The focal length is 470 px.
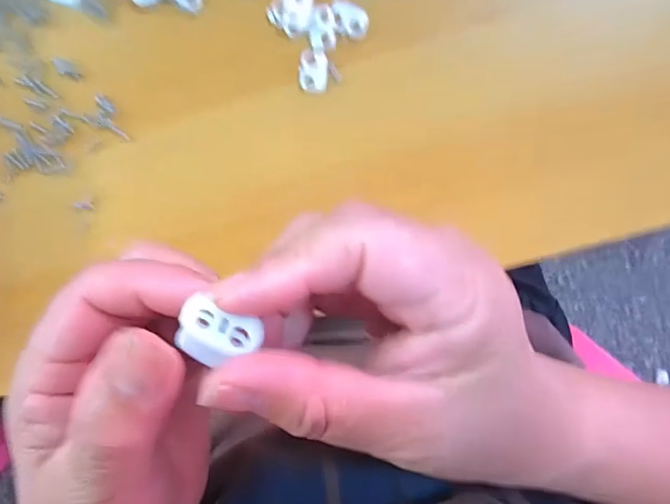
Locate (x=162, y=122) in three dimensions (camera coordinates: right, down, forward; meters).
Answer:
(-0.089, -0.067, 0.236)

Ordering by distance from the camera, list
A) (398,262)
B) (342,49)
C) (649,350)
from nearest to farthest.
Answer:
(398,262), (342,49), (649,350)

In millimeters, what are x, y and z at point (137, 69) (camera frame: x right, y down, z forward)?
(-101, -93, 231)

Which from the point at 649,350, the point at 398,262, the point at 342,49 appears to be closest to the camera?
the point at 398,262

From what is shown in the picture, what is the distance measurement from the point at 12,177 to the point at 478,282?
9.73 inches

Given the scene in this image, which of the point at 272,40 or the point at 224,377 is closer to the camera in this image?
the point at 224,377

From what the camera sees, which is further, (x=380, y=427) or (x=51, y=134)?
(x=51, y=134)

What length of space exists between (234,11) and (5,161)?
0.145 m

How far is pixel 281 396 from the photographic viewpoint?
0.119 metres

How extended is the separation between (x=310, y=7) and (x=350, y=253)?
0.161 m

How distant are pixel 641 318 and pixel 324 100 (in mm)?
790

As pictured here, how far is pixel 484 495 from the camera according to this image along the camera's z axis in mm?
190

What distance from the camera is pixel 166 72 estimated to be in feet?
0.760

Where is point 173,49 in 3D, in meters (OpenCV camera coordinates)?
(-0.081, -0.102, 0.229)

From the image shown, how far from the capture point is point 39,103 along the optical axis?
0.232 meters

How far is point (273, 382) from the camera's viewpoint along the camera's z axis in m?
0.119

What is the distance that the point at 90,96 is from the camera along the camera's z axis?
0.233 metres

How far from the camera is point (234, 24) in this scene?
0.227 metres

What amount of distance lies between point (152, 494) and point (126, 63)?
19.8 centimetres

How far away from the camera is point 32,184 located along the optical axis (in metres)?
0.243

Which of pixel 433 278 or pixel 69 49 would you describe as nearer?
pixel 433 278

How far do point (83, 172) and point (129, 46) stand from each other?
7.0 centimetres

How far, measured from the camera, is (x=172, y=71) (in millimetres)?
232
